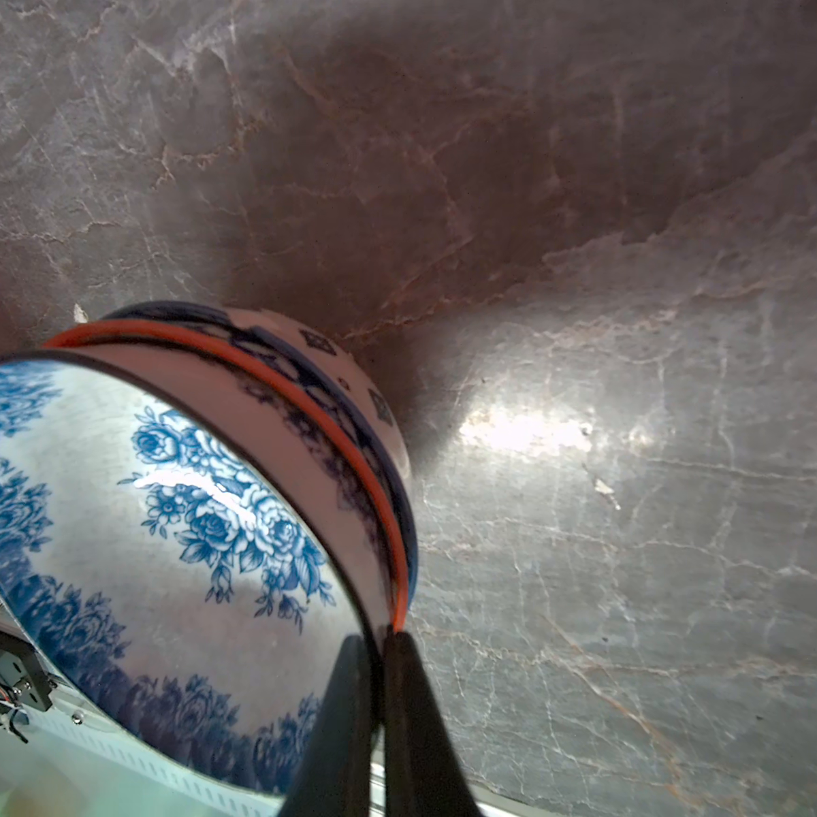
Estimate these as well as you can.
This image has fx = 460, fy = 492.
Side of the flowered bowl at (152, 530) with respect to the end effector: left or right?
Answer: left
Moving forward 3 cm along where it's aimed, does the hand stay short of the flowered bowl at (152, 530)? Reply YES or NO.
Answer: YES
